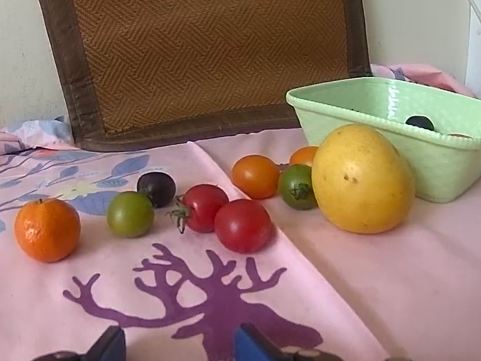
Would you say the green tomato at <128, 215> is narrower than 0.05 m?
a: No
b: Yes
b

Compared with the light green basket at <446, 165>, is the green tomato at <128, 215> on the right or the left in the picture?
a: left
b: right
a

